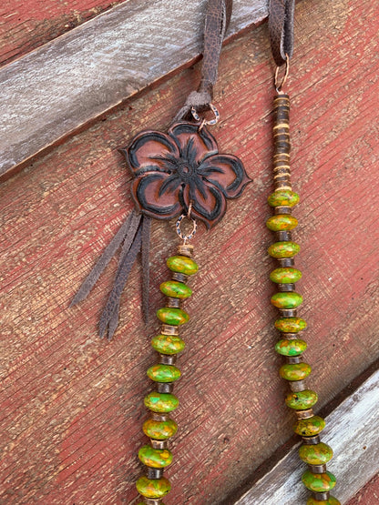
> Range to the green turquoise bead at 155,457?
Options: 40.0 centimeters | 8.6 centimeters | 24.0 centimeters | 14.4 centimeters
24.0 centimeters
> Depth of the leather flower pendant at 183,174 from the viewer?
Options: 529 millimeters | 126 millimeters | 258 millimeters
258 millimeters
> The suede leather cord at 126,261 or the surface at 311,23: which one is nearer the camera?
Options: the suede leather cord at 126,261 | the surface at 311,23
the suede leather cord at 126,261
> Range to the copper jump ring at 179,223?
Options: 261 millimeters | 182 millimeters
261 millimeters
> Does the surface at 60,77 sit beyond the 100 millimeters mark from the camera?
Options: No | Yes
Yes
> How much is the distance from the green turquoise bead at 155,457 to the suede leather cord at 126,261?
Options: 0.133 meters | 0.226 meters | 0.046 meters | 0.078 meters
0.078 meters
